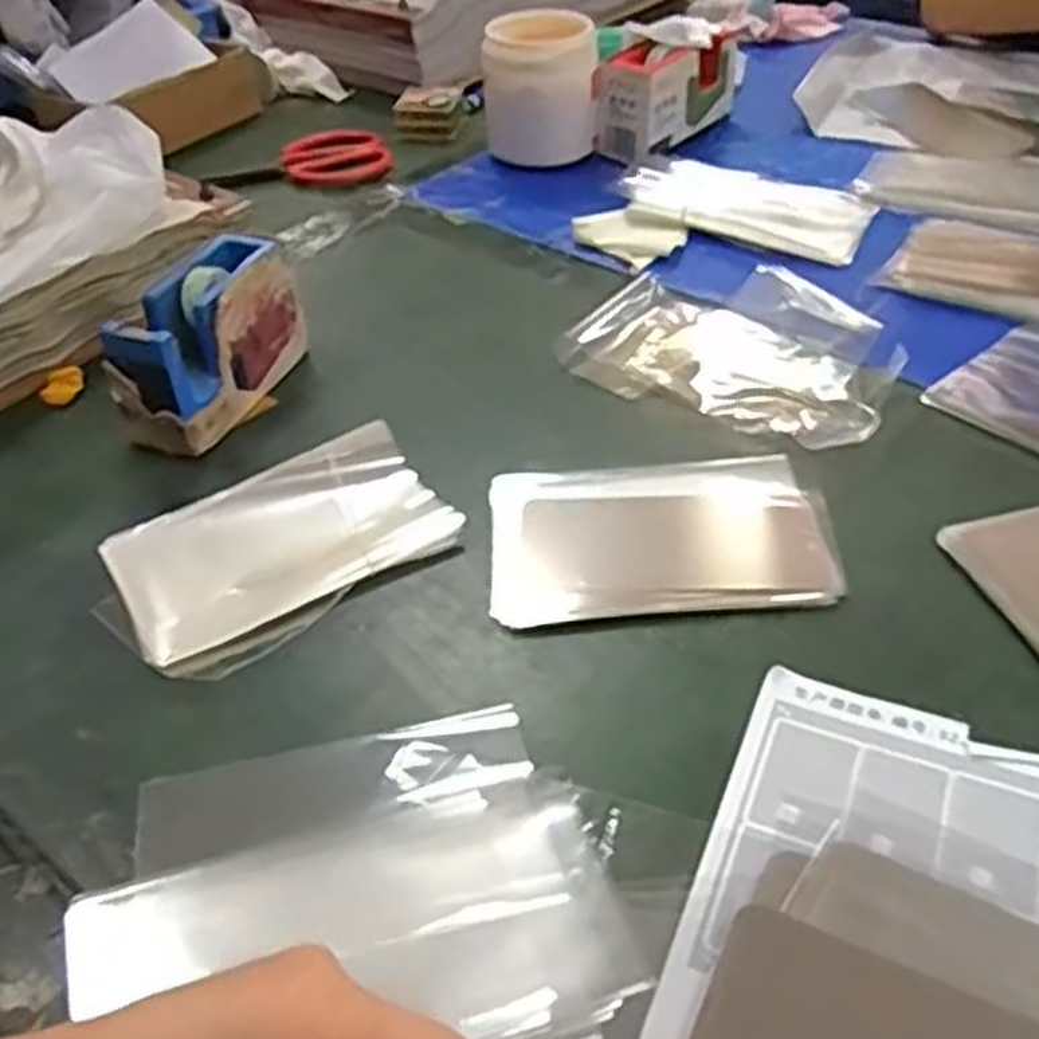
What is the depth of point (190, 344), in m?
0.636
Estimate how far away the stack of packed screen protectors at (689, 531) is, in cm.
56.4
